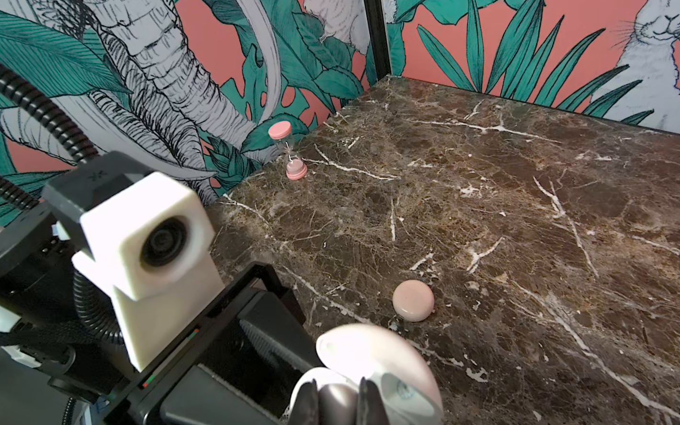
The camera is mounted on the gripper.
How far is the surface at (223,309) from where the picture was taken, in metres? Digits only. 0.171
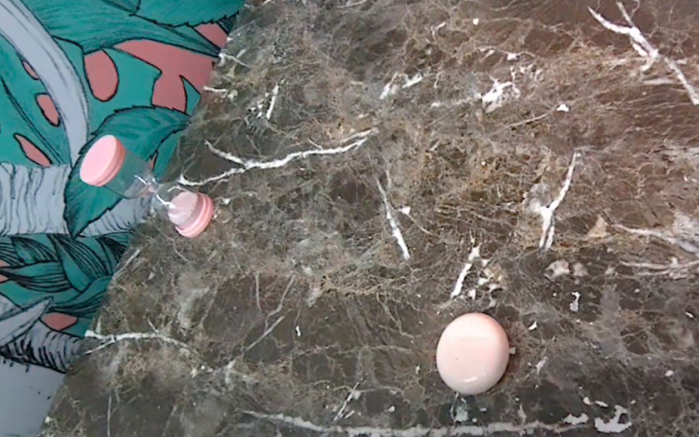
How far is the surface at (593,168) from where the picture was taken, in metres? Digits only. 0.361
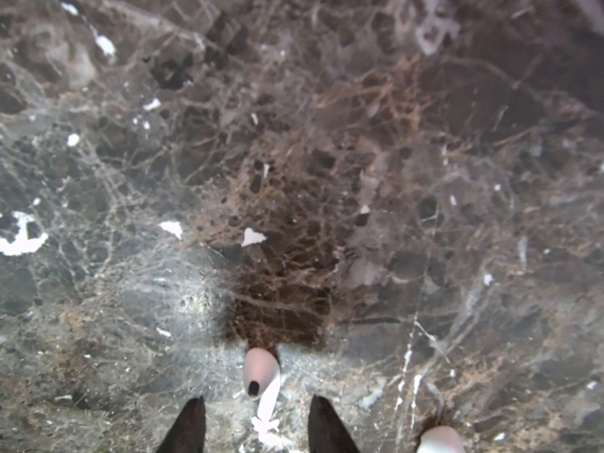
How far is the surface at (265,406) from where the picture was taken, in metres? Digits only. 0.113
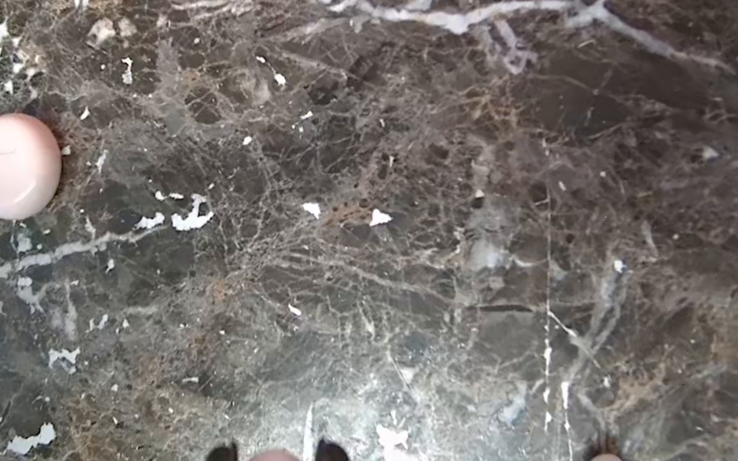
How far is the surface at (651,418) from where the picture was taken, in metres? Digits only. 0.213
